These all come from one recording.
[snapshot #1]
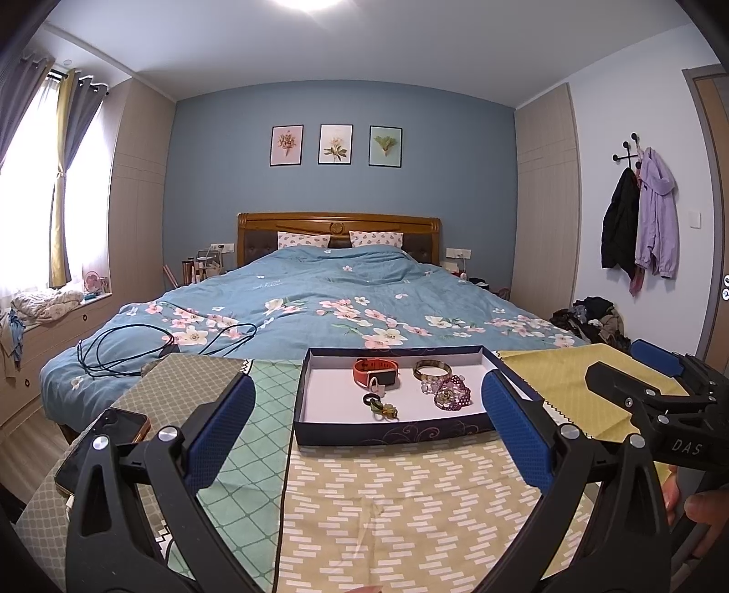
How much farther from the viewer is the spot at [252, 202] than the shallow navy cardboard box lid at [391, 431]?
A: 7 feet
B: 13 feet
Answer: A
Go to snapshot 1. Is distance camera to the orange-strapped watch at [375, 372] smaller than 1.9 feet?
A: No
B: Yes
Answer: B
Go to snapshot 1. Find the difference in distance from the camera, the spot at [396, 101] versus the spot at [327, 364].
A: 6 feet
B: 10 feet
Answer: A
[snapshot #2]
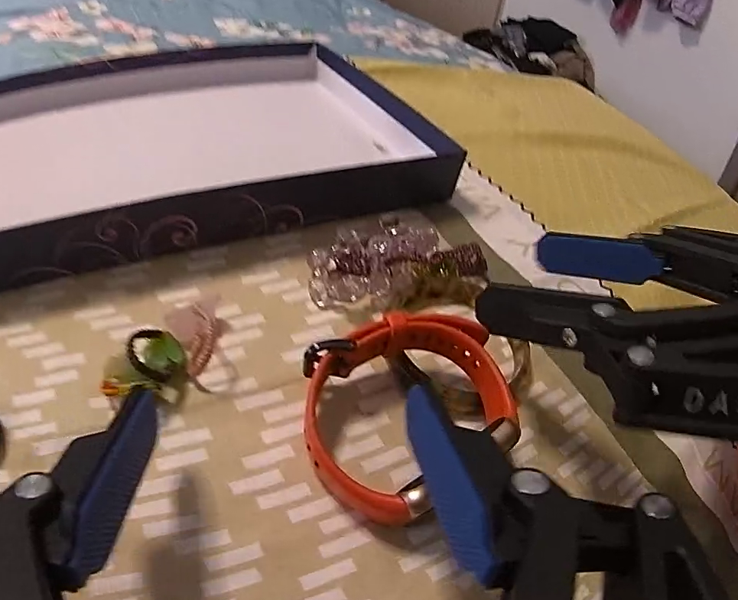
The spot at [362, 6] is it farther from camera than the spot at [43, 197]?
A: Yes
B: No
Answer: A
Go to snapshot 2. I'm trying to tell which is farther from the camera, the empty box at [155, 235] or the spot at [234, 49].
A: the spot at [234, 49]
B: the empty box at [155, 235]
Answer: A
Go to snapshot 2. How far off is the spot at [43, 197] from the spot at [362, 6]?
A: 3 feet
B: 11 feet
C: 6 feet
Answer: A
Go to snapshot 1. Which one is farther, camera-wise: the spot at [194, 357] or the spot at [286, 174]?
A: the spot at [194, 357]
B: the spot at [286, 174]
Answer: B
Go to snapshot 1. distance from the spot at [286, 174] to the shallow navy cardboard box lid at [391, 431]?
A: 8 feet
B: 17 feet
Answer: A
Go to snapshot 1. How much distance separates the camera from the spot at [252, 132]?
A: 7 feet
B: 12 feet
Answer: A
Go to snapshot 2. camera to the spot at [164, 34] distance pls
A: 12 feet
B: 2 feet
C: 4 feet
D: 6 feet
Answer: B
